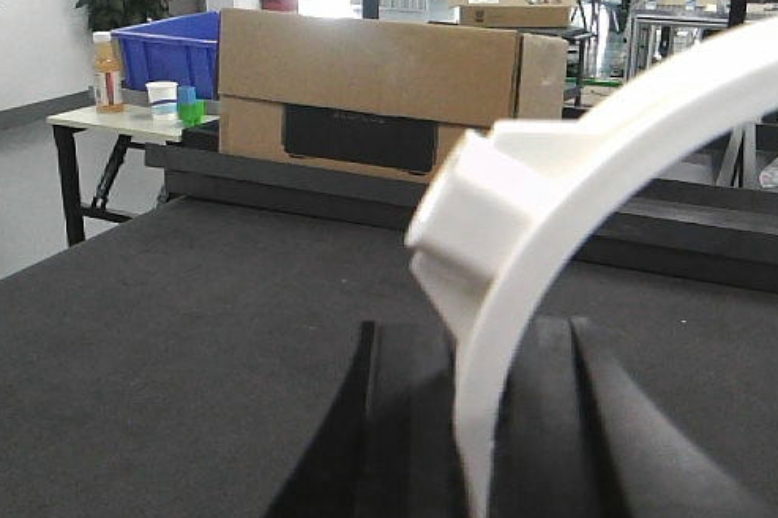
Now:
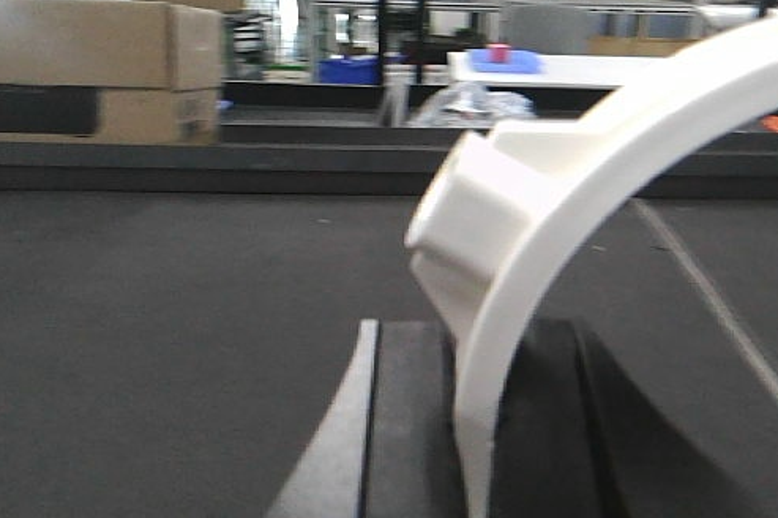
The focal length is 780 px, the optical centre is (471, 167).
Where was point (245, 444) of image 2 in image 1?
[230, 513]
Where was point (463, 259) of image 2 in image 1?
moved
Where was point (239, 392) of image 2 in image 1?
[230, 447]
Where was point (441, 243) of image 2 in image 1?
moved
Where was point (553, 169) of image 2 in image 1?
moved
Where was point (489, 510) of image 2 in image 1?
on the gripper
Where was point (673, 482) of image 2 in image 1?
on the gripper
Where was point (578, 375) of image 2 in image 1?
on the gripper
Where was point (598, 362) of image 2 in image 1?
on the gripper
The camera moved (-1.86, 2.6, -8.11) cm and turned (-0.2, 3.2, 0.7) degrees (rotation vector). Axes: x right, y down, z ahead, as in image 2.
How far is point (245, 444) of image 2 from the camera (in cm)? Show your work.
In image 1: (230, 513)
Lens distortion: small
Without the rotation = (230, 513) rotated by (0.2, -3.2, -0.7) degrees = (186, 520)
Disparity in y = 520 - 444 = 76 px
Pixels from centre = 520 - 167 = 353 px
Depth = (focal length · move down - pixels from centre · move ahead) / disparity = (780 · 2.6 - 353 · (-8.11)) / 76 = (2028 - (-2862.83)) / 76 = 4890.83 / 76 = 64.4 cm
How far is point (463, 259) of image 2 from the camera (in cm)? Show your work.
In image 1: it moved, so can't triangulate
Estimated depth ≈ 8.9 cm
